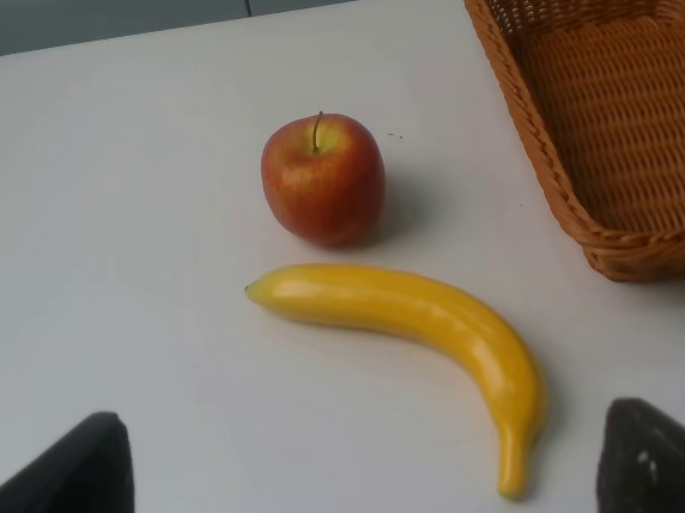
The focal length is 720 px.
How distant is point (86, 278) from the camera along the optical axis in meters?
0.473

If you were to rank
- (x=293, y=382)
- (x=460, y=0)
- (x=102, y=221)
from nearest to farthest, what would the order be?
(x=293, y=382), (x=102, y=221), (x=460, y=0)

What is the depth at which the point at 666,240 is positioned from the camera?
1.194 feet

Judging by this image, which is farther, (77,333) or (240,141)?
(240,141)

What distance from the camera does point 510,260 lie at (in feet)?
1.470

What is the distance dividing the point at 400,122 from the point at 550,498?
0.287 meters

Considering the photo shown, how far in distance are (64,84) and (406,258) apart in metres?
0.336

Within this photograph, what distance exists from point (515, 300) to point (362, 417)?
0.380 ft

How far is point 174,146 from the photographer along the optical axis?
0.543m

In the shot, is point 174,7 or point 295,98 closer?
point 295,98

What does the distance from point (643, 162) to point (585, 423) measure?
7.32 inches

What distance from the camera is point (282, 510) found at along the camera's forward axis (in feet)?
1.209

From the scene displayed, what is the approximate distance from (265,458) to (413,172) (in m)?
0.222

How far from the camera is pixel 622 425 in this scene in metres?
0.099

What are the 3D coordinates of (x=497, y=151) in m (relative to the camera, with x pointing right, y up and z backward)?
(0.108, 0.074, -0.508)

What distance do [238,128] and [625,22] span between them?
1.001ft

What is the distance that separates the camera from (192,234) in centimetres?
48.8

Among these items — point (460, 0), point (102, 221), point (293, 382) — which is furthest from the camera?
point (460, 0)

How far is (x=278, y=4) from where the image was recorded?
67.0 cm

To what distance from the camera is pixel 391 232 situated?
0.472 meters

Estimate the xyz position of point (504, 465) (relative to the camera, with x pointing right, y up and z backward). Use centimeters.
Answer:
(7.9, -10.3, -35.8)

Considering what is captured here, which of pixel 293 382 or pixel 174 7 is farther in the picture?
pixel 174 7

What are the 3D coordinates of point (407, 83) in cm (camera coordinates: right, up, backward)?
(5.1, 13.4, -56.3)
